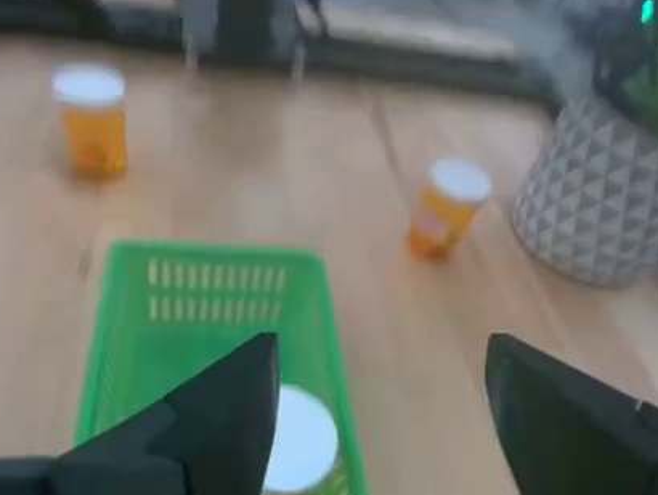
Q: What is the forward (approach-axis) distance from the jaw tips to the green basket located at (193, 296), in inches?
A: About 7.0 inches.
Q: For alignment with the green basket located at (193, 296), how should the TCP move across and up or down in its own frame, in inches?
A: 3.5 inches to the left and 2.3 inches down.
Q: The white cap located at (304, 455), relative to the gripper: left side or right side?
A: Left.
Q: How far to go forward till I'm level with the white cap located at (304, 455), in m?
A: About 0.072 metres.
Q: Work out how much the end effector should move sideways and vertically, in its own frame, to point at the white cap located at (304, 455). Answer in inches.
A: 0.9 inches to the left and 3.2 inches down.
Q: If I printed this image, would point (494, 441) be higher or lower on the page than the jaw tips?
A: Lower.
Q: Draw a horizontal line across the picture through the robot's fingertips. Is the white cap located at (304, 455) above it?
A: No.
